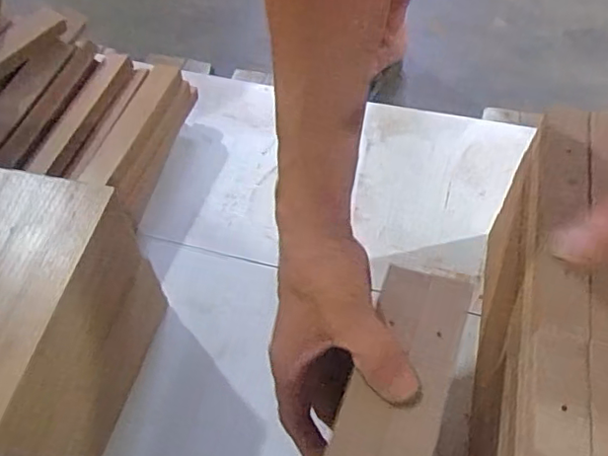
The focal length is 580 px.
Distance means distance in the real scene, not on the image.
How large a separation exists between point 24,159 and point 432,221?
37.9 cm

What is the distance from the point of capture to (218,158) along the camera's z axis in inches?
24.05

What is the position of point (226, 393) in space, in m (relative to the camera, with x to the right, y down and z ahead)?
(-0.063, 0.133, 0.450)

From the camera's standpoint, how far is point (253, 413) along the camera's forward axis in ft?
1.458

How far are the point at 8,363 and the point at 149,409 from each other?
0.155m

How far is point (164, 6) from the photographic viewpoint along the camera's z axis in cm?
99.8

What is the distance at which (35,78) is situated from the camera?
552 millimetres

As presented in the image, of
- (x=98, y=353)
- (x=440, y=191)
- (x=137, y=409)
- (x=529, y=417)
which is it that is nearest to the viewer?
(x=529, y=417)

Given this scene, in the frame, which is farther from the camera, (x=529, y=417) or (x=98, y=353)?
(x=98, y=353)

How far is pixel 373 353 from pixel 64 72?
0.433m

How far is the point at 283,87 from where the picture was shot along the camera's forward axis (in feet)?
1.172

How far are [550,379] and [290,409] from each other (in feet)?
0.498

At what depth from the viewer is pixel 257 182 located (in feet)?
1.924

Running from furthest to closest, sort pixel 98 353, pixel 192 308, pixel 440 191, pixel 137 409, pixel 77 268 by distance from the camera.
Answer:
1. pixel 440 191
2. pixel 192 308
3. pixel 137 409
4. pixel 98 353
5. pixel 77 268

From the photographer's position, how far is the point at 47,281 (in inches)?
13.09

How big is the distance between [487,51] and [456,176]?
1.291 feet

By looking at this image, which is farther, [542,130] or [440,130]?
[440,130]

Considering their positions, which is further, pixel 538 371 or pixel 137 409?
pixel 137 409

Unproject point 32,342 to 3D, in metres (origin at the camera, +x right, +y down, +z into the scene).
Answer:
(-0.154, 0.065, 0.310)

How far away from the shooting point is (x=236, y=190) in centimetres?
58.1

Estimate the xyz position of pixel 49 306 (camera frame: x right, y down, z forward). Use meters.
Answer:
(-0.149, 0.046, 0.324)

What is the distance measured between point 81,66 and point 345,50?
0.336 metres

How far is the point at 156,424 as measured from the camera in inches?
16.93
